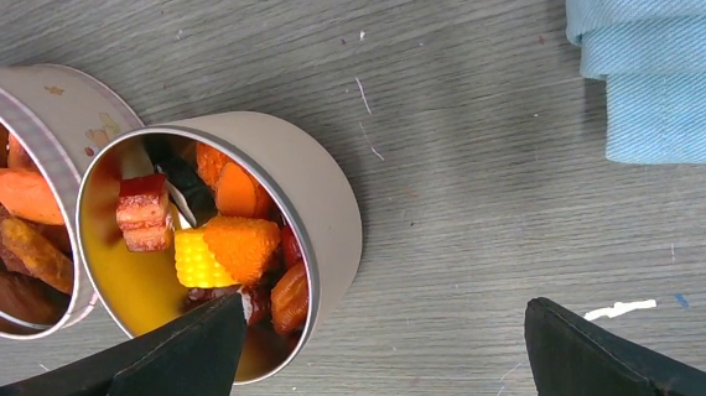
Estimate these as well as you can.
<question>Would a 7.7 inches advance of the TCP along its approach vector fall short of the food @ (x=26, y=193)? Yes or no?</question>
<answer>No.</answer>
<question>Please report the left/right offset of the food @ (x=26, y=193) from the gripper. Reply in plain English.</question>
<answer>For the food @ (x=26, y=193): 6.9 inches left.</answer>
